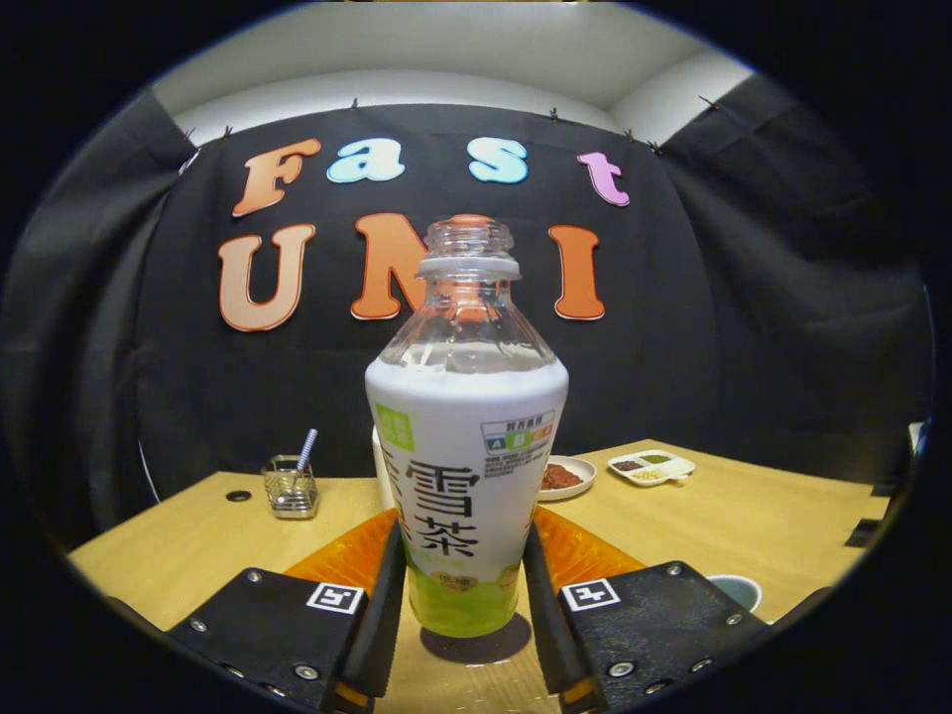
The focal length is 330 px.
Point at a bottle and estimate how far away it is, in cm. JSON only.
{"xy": [466, 375], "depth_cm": 7.7}
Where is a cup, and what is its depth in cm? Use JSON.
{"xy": [290, 482], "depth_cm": 42.8}
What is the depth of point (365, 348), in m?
0.715
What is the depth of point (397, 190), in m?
0.747
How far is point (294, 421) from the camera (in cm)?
68.5
